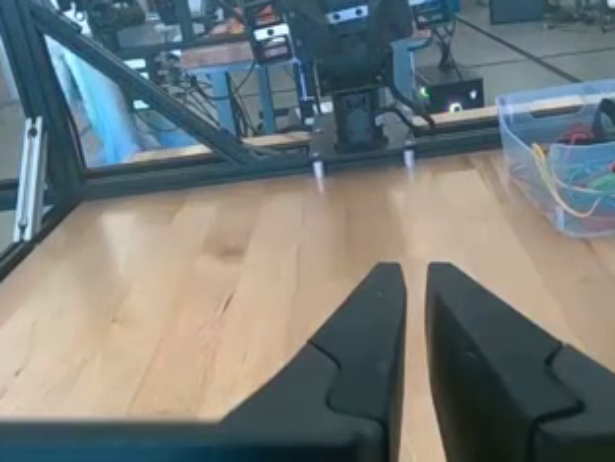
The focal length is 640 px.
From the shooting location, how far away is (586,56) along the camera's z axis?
12.094ft

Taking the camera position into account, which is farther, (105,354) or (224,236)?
(224,236)

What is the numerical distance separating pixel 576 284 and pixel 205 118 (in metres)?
0.473

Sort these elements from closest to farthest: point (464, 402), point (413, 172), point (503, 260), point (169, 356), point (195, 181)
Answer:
point (464, 402), point (169, 356), point (503, 260), point (413, 172), point (195, 181)

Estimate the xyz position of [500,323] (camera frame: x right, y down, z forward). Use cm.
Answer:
(2.5, 1.2, 8.2)

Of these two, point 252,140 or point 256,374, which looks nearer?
point 256,374

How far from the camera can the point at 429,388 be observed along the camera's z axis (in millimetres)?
374

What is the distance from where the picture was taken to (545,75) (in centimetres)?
339.8

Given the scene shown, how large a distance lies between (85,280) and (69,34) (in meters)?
0.293

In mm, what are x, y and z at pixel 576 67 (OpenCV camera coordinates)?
(1532, -927, 3492)

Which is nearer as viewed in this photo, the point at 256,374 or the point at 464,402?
the point at 464,402

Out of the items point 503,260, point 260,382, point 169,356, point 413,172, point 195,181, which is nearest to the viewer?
point 260,382

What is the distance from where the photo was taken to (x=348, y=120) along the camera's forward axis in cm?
74.1

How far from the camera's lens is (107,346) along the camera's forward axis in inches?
18.69

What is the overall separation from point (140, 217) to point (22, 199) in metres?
0.128

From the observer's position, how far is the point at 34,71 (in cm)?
72.4

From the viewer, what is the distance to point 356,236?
58.0 cm

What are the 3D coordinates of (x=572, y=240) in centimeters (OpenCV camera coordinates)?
(21.6, 0.8, 50.6)

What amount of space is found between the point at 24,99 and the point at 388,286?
73.9 cm

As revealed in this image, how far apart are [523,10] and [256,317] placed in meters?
4.115

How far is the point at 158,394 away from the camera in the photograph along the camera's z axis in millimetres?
415

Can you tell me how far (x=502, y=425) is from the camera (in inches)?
2.80

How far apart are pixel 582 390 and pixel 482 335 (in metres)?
0.017
